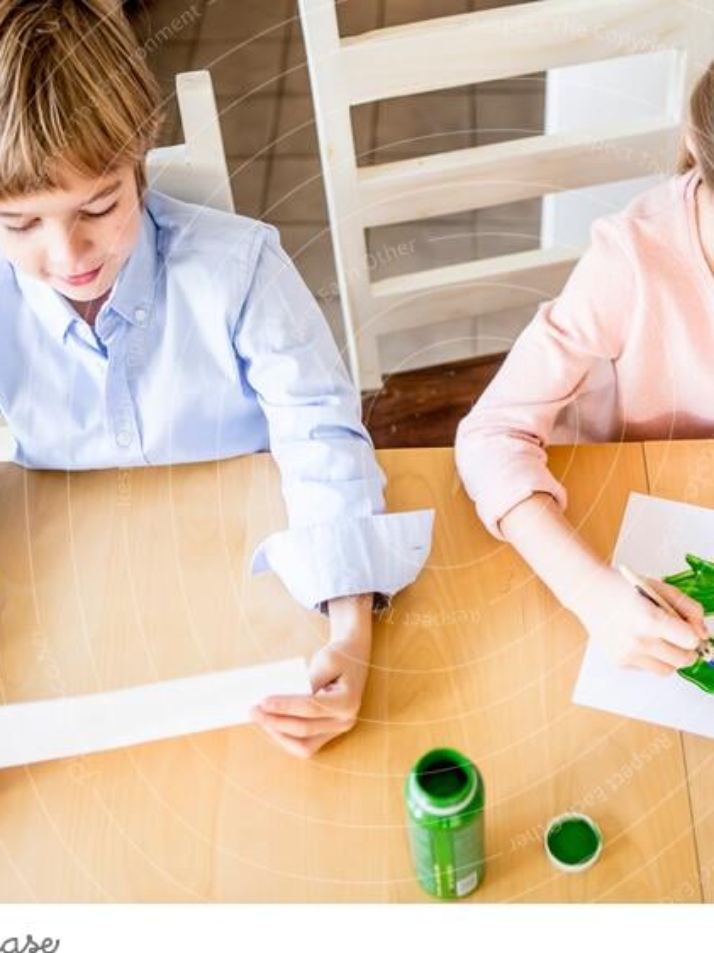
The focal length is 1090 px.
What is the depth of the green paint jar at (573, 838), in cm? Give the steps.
Edge pixels: (573, 812), (573, 872)
Real span ~ 3.8 cm
Span in the image = 872 - 812 = 60 px
Depth = focal length * real span / span in the image = 1090 * 3.8 / 60 = 69.0 cm
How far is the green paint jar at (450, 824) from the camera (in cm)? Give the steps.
Edge pixels: (445, 747), (445, 900)
Real span ~ 8.3 cm
Span in the image = 900 - 747 = 153 px
Depth = focal length * real span / span in the image = 1090 * 8.3 / 153 = 59.1 cm
